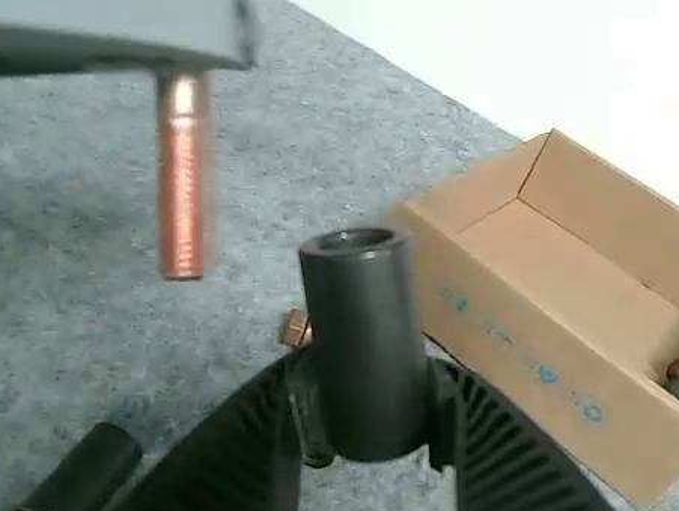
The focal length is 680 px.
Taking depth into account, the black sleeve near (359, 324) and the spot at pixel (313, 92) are 370 mm apart.
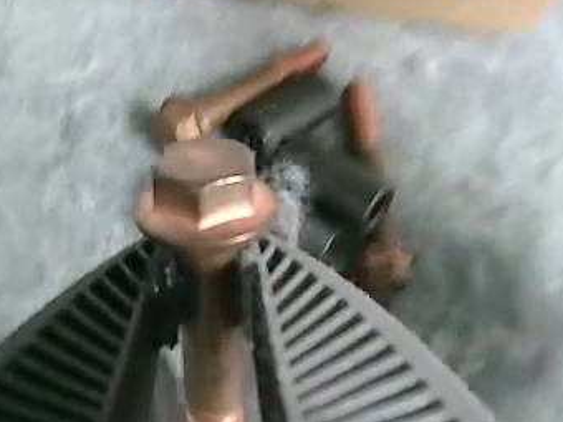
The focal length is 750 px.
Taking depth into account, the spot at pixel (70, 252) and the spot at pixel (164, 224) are 96 mm apart.
